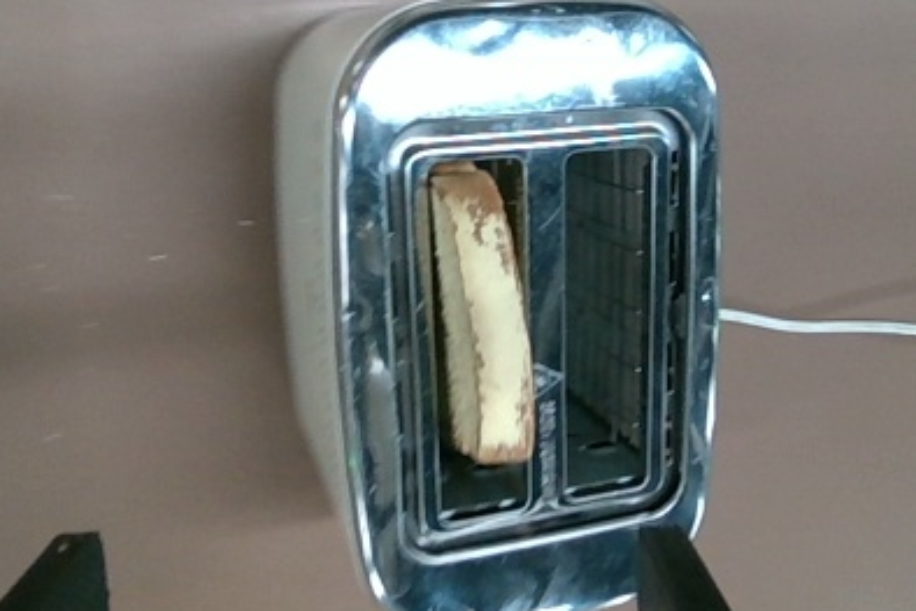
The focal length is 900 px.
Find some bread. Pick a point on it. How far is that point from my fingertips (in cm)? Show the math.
Where the fingertips would meet: pixel (374, 544), depth ~ 16.4 cm
Bread: pixel (482, 305), depth ~ 30.0 cm
Forward = object depth - fingertip depth = 30.0 - 16.4 = 13.6 cm
Right of the fingertips ~ 2.7 cm
Down from the fingertips ~ -3.0 cm
Total distance = sqrt(forward**2 + right**2 + down**2) = sqrt(13.6**2 + 2.7**2 + (-3.0)**2) = 14.2 cm
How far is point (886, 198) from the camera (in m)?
0.59
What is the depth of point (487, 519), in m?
0.34
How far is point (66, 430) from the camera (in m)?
0.47
